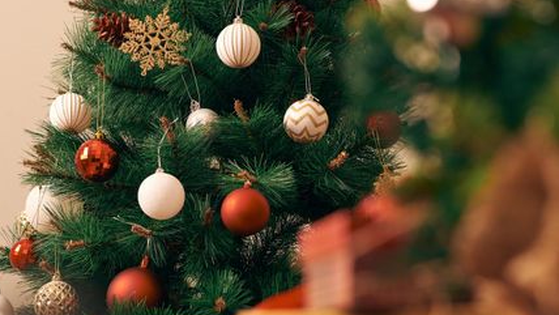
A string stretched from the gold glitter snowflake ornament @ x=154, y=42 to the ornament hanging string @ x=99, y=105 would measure 0.15 meters.
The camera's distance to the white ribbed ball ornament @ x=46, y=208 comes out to 2.00 meters.
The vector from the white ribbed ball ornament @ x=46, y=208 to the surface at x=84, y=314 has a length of 0.18 meters.
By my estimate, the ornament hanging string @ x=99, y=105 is 1.98 meters from the camera.
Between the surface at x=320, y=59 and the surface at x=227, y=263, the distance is 0.32 meters.
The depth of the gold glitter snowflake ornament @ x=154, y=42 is 1.89 meters.
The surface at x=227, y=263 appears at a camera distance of 1.90 meters.
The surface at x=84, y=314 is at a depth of 1.92 meters.
